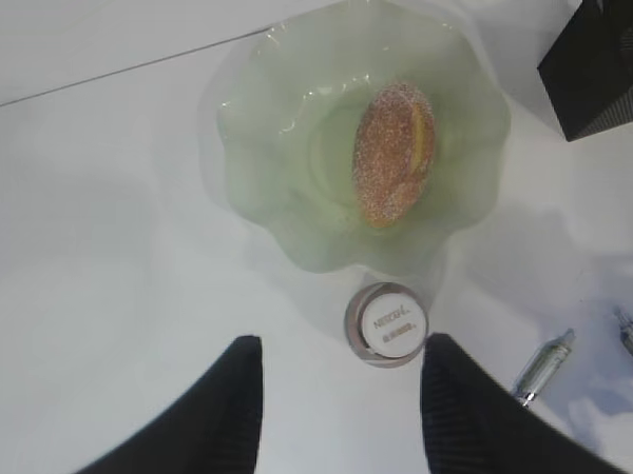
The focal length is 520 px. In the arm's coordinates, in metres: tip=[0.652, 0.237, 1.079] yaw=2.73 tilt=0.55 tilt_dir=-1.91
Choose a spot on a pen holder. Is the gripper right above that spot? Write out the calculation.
Pen holder: pixel (612, 70)
Where the gripper would land: (351, 344)
Offset right in the image ≈ 0.171 m
Offset up in the image ≈ 0.180 m
Image right, in the arm's axes = (cos(yaw), sin(yaw)) = (cos(2.73), sin(2.73)) = (-0.916, 0.400)
Image up, in the arm's axes = (-sin(yaw), cos(yaw)) = (-0.400, -0.916)
Move = offset right · image right + offset up · image up = 0.171 · (-0.916, 0.400) + 0.180 · (-0.400, -0.916) = (-0.229, -0.096) m
Target = tip + move = (0.652, 0.237) + (-0.229, -0.096) = (0.423, 0.141) m
Distance to move = √((-0.229)² + (-0.096)²) = 0.248 m
Lined up (within 0.02 m)? 0.248 ≥ 0.02, so no
